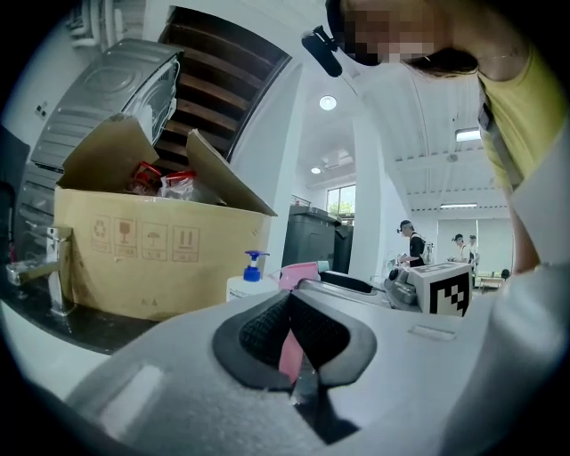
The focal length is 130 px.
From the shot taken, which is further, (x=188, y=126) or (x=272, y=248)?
(x=188, y=126)

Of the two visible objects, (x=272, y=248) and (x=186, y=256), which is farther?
(x=272, y=248)

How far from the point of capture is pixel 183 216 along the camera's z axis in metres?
0.209

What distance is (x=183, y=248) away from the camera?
21.5 centimetres

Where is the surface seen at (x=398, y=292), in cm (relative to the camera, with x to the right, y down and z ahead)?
(11.8, 7.1, 10.9)

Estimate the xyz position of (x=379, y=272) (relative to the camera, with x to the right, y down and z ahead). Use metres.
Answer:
(0.787, 0.397, 0.970)

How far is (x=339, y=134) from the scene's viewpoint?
3.871m

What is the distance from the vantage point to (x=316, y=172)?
21.087 feet

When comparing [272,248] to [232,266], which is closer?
[232,266]

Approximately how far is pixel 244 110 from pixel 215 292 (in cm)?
172.0

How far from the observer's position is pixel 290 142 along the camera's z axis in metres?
0.680

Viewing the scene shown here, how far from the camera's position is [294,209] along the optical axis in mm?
890

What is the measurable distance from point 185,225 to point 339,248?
135.2 centimetres

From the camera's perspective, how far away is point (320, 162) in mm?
5920

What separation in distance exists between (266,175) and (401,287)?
77.8cm

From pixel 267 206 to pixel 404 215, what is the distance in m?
6.295

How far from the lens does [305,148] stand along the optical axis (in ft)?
16.984

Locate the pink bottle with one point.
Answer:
[297, 272]
